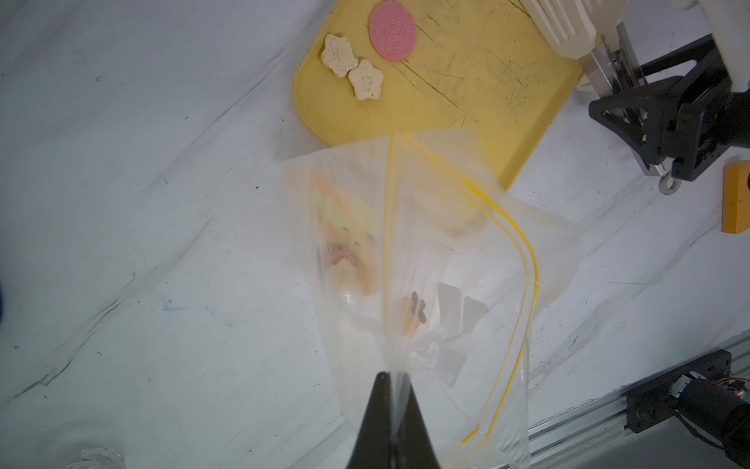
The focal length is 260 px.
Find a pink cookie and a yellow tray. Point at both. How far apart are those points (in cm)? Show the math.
Pink cookie: at (391, 22), depth ~ 22.6 cm
Yellow tray: at (483, 77), depth ~ 25.5 cm
Difference in the image plane ~ 9.3 cm
Depth difference = 25.5 - 22.6 = 2.9 cm
Distance = sqrt(difference in the image plane**2 + depth difference**2) = sqrt(9.3**2 + 2.9**2) = 9.7 cm
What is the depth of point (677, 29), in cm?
29.8
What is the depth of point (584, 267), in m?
0.332
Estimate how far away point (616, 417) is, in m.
0.400
